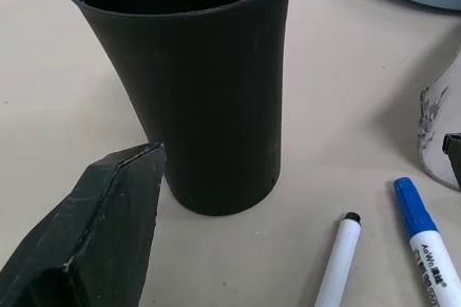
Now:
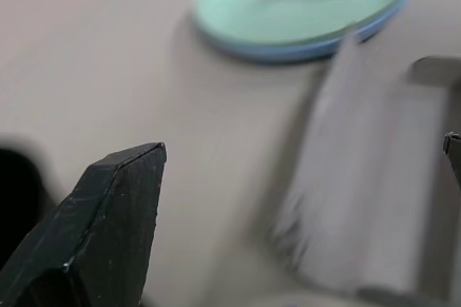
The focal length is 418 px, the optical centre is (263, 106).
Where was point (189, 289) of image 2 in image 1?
[308, 142]
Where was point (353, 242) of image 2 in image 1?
out of view
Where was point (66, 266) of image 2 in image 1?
on the gripper
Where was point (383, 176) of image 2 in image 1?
out of view
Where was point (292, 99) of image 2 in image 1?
[434, 36]
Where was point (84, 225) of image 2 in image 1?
on the gripper
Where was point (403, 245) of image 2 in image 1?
out of view
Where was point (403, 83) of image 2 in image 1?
out of view
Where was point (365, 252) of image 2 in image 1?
out of view
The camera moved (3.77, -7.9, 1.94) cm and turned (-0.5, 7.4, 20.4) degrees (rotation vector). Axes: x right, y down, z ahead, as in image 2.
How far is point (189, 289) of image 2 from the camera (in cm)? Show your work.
Match in image 1: (308, 142)
Lens distortion: small
Without the rotation = (308, 142) rotated by (0.5, -7.4, -20.4) degrees = (264, 130)
Disparity in y = 130 - 289 = -159 px
Pixels from centre = 130 - 106 = 24 px
Depth = (focal length · move down - pixels from centre · move ahead) / disparity = (418 · (-7.9) - 24 · 1.94) / (-159) = (-3302.2 - 46.56) / (-159) = -3348.76 / (-159) = 21.1 cm
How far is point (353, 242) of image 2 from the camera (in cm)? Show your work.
Match in image 1: out of view, so can't triangulate
Estimated depth ≈ 20.2 cm
